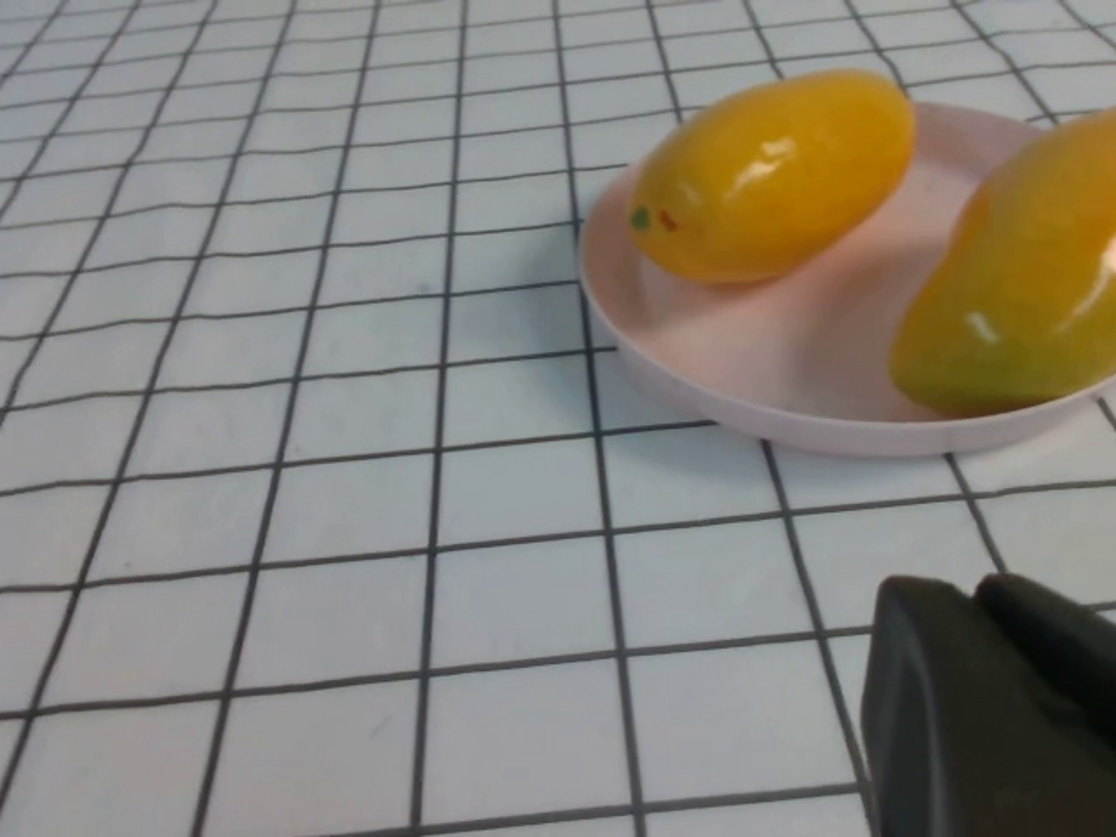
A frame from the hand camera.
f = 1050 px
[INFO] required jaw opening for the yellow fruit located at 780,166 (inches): 2
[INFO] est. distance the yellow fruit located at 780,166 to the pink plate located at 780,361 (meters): 0.06
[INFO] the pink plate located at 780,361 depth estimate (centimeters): 33
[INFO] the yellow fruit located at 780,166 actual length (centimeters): 10
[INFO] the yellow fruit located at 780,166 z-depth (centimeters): 31
